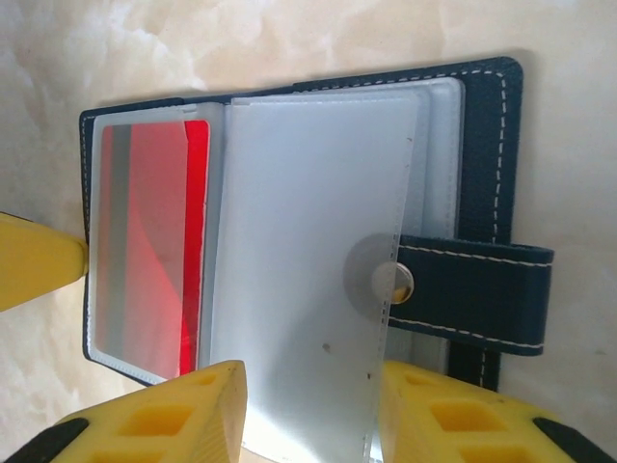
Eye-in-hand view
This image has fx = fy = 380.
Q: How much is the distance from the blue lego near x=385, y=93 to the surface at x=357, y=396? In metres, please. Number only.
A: no blue lego in view
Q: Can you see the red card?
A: yes
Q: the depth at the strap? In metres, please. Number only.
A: 0.081
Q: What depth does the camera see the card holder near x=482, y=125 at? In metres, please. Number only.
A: 0.085
